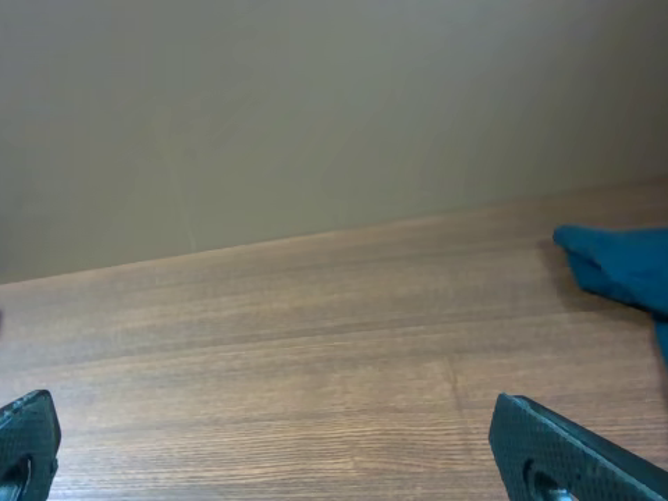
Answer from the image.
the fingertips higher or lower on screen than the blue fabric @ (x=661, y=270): lower
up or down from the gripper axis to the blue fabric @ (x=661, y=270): down
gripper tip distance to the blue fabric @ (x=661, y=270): 0.393 metres
